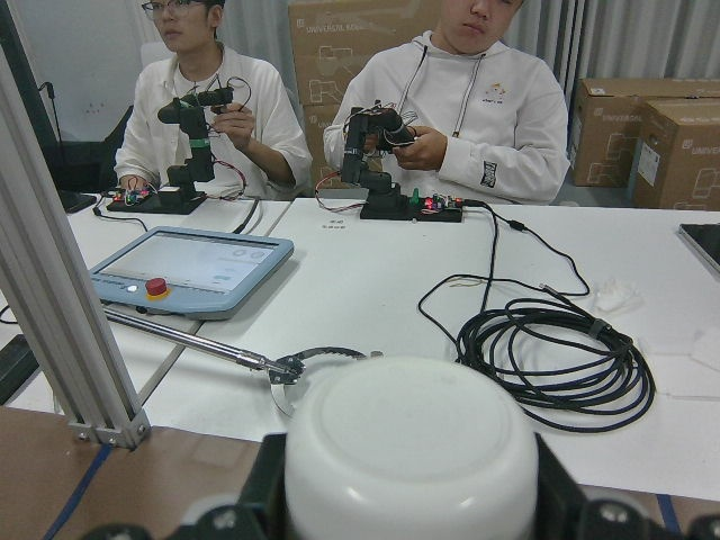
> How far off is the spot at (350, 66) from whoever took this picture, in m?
Somewhere near 2.547 m.
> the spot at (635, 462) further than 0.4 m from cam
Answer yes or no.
Yes
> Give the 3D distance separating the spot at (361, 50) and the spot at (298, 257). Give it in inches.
approx 75.0 in
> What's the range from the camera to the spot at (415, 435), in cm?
Close to 11.4 cm.
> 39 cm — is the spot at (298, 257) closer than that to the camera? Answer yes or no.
No
